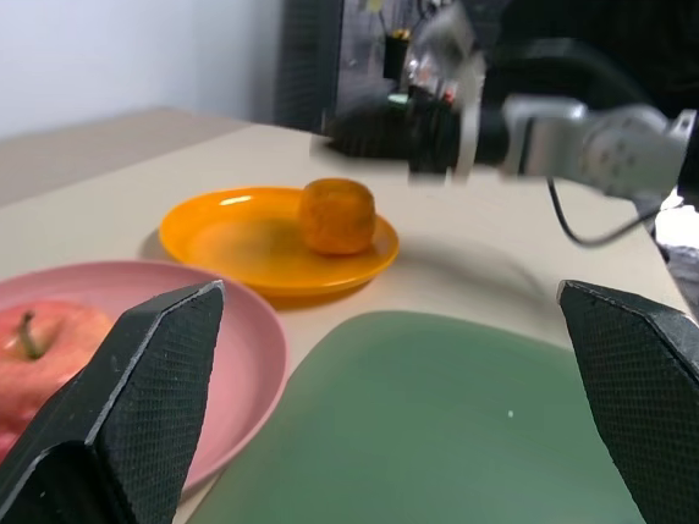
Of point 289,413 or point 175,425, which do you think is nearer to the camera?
point 175,425

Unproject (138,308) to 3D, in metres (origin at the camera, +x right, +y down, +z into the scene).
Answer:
(-0.035, 0.008, 0.079)

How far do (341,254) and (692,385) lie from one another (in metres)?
0.349

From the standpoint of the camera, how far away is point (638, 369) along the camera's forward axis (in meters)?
0.075

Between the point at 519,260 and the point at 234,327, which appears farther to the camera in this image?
the point at 519,260

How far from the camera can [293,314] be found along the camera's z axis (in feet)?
1.098

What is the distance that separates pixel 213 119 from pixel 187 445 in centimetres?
86.1

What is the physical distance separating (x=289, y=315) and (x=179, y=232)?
13.8 cm

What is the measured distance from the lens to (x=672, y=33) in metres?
0.835

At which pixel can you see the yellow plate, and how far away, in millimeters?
(236,246), 409 millimeters

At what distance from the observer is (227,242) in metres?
0.414

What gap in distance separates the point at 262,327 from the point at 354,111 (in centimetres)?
17.7

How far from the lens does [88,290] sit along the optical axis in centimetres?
31.6

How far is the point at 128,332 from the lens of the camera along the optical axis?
0.234 feet

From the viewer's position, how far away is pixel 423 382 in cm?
27.7

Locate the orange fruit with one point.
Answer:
[337, 216]

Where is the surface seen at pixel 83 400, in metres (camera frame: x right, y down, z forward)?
(-0.033, 0.017, 0.060)

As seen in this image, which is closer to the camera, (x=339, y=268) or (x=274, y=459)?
(x=274, y=459)

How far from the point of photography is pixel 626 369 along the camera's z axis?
0.078 m
